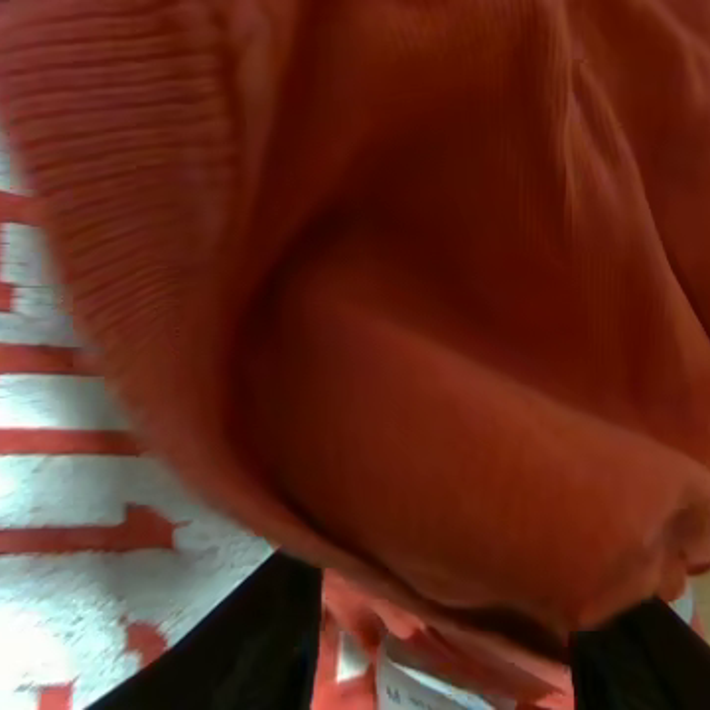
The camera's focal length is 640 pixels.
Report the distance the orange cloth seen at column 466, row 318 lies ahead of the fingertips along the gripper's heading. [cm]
1.0 centimeters
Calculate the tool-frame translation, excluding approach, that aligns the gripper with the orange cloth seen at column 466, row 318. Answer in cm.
Right by 0.3 centimeters; up by 3.9 centimeters
